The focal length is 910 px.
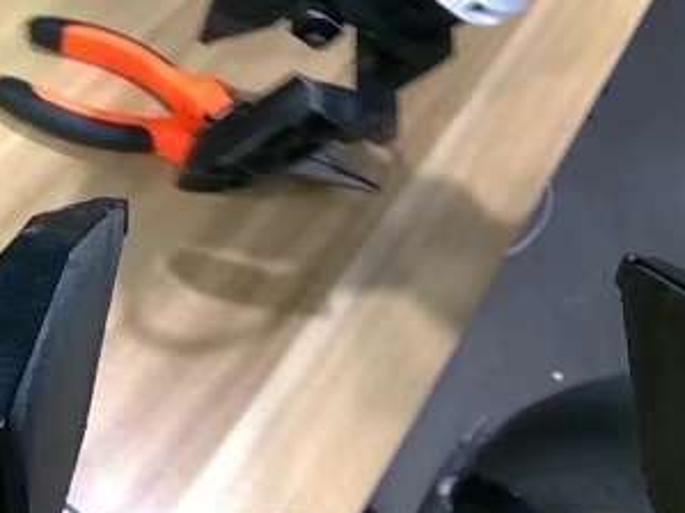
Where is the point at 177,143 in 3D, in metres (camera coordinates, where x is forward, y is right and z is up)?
(0.365, -0.069, 0.046)

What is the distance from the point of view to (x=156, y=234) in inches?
13.99

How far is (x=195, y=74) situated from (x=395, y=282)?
0.133 metres

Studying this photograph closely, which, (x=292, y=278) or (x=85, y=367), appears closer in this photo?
(x=85, y=367)

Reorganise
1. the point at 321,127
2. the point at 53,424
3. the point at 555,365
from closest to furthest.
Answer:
the point at 53,424 < the point at 321,127 < the point at 555,365

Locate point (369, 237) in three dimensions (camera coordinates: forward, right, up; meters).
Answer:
(0.377, 0.010, 0.008)

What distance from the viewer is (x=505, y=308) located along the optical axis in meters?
1.111

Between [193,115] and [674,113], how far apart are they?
1.164 metres

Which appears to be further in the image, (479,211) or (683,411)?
(479,211)

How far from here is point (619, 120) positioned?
134.3 cm

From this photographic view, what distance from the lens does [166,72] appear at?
1.221 ft

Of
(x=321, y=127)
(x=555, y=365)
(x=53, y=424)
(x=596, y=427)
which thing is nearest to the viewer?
(x=53, y=424)

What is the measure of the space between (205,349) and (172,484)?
0.170 ft

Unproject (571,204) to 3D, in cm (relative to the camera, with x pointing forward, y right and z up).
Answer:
(122.7, 30.7, 6.9)

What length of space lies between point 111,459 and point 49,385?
227mm

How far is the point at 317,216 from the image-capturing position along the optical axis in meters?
0.376

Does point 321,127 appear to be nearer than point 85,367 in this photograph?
No

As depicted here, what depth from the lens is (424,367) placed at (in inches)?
13.76

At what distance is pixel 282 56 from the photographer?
42.1cm

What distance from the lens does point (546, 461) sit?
58.8 cm

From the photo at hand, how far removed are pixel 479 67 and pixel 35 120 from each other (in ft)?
0.703

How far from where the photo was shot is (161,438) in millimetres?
313
